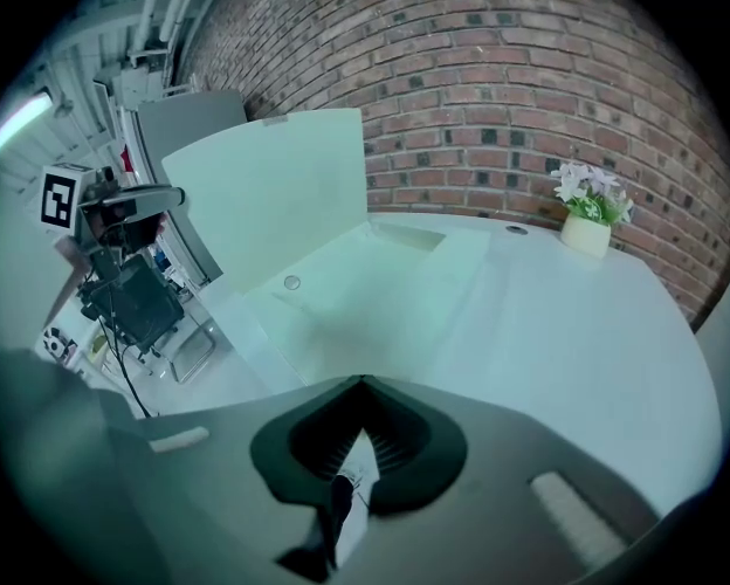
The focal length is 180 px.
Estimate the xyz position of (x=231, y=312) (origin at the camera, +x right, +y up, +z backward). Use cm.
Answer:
(-26.8, -4.2, -30.0)

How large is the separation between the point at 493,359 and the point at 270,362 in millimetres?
265

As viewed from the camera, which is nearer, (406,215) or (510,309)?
(510,309)

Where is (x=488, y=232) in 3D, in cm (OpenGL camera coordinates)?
(30.0, 14.5, -36.7)

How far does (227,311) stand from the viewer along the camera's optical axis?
0.306m

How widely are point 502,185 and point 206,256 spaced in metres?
1.102

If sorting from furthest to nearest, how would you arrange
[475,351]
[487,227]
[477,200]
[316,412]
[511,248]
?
[477,200]
[487,227]
[511,248]
[475,351]
[316,412]

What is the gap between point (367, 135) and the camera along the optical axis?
463 mm

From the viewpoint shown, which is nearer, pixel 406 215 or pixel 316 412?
pixel 316 412

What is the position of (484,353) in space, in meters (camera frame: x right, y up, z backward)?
(0.131, -0.067, -0.167)

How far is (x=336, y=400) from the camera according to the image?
80 mm

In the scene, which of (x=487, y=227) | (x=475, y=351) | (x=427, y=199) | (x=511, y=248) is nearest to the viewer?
(x=475, y=351)

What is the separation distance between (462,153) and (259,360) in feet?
2.148

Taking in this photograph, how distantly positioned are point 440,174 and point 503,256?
1.077 feet

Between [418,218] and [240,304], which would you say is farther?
[418,218]

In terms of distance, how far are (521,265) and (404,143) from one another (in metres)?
0.470

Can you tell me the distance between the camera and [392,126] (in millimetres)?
413

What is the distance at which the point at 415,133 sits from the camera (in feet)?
1.313

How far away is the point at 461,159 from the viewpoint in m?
0.389

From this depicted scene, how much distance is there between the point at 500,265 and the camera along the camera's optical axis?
10.66 inches

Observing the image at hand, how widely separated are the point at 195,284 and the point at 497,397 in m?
0.979

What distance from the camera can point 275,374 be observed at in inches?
7.54

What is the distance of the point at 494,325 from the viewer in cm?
18.9
